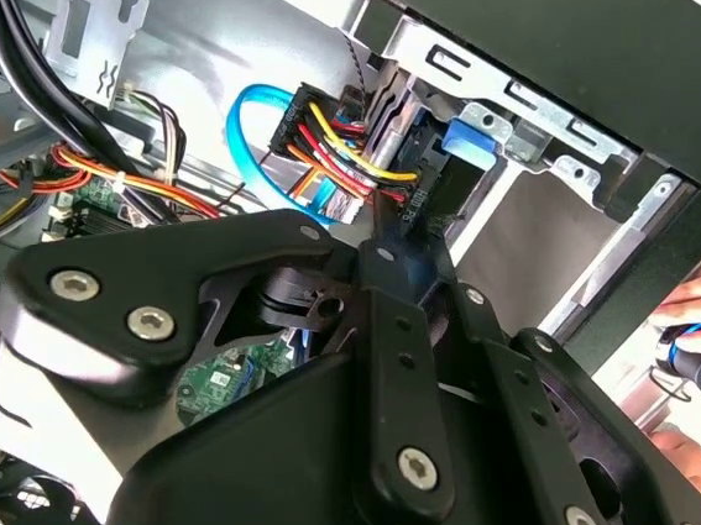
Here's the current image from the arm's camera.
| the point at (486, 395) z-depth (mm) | 91 |
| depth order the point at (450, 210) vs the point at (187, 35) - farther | point at (187, 35) |
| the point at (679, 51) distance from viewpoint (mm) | 126 |
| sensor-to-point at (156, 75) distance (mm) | 296 |
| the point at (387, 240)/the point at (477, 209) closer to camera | point at (387, 240) |
